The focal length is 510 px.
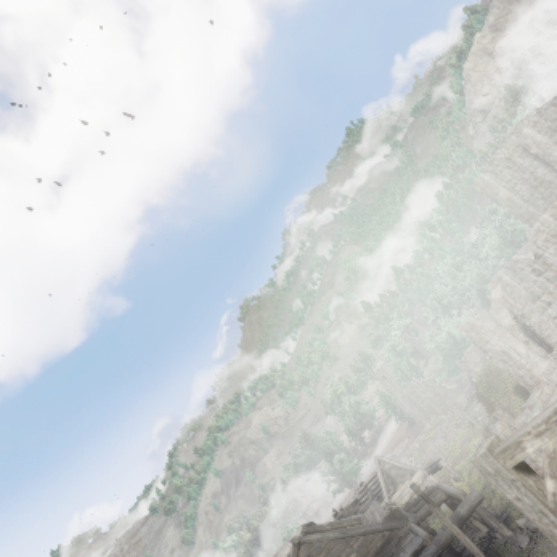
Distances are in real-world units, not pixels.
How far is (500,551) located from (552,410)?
2326cm

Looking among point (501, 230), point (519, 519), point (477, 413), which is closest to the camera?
point (519, 519)

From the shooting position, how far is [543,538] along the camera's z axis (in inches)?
889

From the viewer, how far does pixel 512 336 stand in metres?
28.4

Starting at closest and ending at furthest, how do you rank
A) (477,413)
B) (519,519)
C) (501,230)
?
(519,519), (477,413), (501,230)

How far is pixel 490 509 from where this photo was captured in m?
30.2

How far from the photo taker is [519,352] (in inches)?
1108

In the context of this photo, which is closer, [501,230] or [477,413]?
[477,413]

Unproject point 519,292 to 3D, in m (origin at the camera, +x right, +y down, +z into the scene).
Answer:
(14.70, 0.46, 32.03)

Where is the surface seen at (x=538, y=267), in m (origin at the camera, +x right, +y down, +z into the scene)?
(10.21, -0.70, 20.44)

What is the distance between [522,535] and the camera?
23712mm

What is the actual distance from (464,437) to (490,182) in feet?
105

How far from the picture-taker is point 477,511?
24.5m

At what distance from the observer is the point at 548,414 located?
511 cm

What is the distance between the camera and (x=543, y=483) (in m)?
5.74

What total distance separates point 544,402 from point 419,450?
5967cm

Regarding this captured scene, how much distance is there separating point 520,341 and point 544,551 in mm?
10422

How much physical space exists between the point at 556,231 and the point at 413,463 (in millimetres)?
68706

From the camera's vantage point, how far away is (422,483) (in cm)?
4897

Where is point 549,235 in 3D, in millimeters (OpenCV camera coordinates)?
(10304, -1875, 19562)

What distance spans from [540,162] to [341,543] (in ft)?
93.9
